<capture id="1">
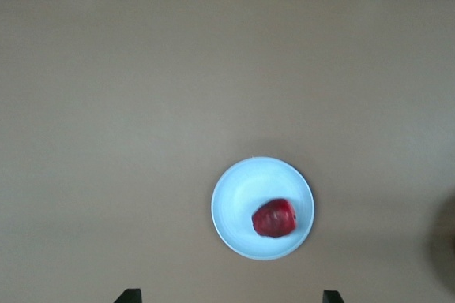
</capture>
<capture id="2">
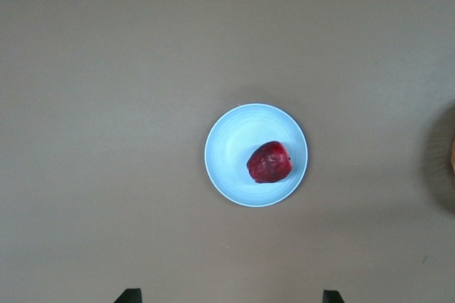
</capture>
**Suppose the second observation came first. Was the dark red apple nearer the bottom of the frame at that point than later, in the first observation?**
no

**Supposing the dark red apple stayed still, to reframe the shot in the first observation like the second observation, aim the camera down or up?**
down

